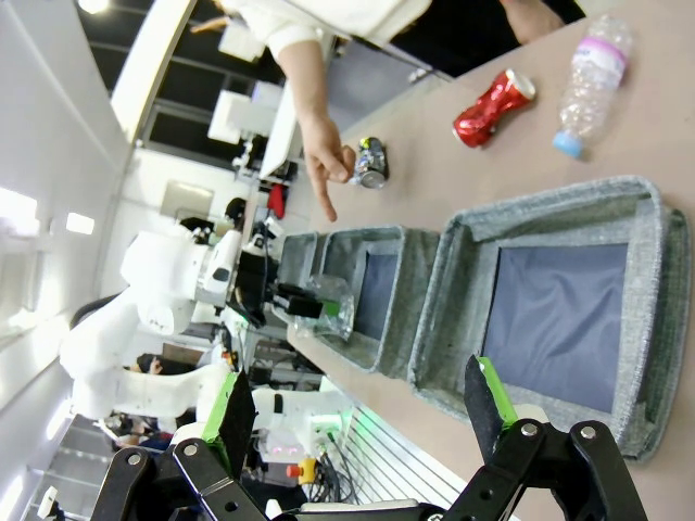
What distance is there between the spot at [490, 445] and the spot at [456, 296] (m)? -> 0.38
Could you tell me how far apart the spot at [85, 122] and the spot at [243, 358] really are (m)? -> 2.97
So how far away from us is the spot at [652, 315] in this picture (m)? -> 0.21
